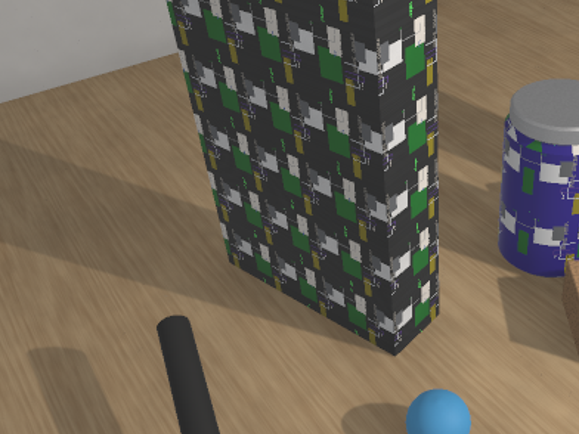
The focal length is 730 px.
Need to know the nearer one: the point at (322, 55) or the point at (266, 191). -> the point at (322, 55)
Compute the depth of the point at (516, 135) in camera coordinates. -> 540 millimeters
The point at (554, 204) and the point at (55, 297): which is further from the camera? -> the point at (55, 297)
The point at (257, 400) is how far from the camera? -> 534 millimeters
